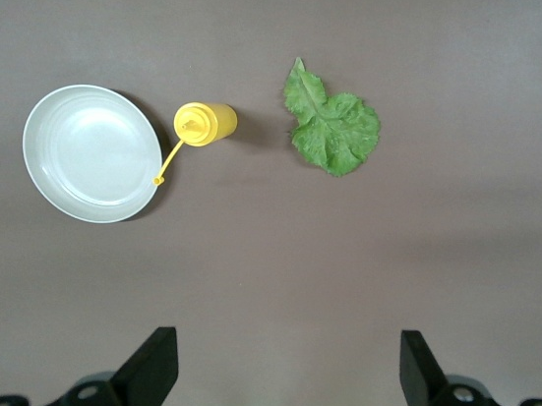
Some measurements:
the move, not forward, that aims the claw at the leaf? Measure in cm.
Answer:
Right 4.1 centimetres; up 10.9 centimetres.
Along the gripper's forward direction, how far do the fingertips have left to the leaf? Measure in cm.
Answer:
39.4 centimetres.
